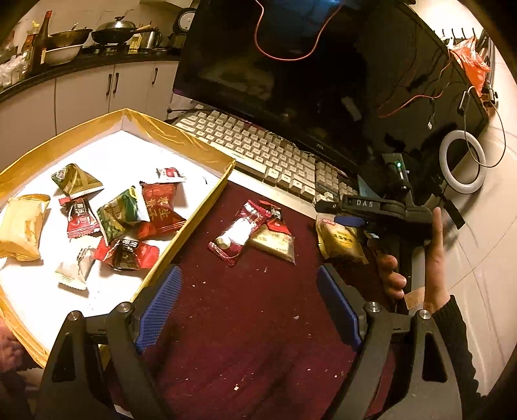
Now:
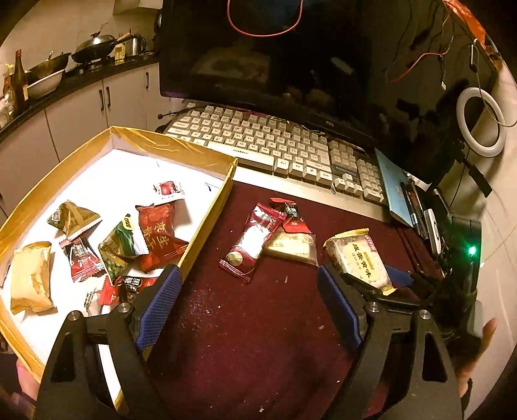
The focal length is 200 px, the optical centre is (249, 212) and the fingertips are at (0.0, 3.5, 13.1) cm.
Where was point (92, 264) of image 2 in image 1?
[89, 224]
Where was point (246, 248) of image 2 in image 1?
[234, 235]
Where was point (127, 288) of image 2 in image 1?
[124, 248]
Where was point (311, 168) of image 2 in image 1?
[298, 181]
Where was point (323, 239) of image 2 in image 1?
[300, 242]
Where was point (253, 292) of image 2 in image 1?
[236, 275]
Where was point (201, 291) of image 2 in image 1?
[190, 267]
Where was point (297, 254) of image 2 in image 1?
[277, 249]
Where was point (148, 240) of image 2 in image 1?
[150, 210]
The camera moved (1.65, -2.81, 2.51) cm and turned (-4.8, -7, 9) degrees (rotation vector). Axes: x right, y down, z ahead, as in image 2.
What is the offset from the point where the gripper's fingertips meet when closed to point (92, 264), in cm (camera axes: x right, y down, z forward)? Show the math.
Same point in image 1: (89, 224)
Lens distortion: too large to triangulate
Depth by eye ≈ 14.0 cm
Right of the camera ≈ -14.8 cm
Down from the camera ≈ 4.9 cm
From the fingertips = (right, down, depth) - fingertips = (-14.8, 4.9, 14.0) - (0.0, 3.5, 13.1) = (-14.8, 1.4, 0.9) cm
Between the fingers? no
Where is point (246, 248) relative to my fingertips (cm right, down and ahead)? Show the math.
Same point in image 1: (234, 235)
Lens distortion: small
Without the rotation = (234, 235) rotated by (4.8, 7, -9) degrees = (261, 218)
Disparity in y = 218 - 248 = -30 px
Pixels from centre = 218 - 212 = 6 px
Depth = (focal length · move down - pixels from centre · move ahead) / disparity = (200 · (-2.81) - 6 · 2.51) / (-30) = (-562 - 15.06) / (-30) = -577.06 / (-30) = 19.2 cm
Right of the camera = (x - centre x) · depth / focal length = (246 - 249) · 19.2 / 200 = -0.3 cm
Down from the camera = (y - centre y) · depth / focal length = (248 - 212) · 19.2 / 200 = 3.5 cm
From the fingertips = (right, down, depth) - fingertips = (-0.3, 3.5, 19.2) - (0.0, 3.5, 13.1) = (-0.3, 0.0, 6.1) cm
Between the fingers? no
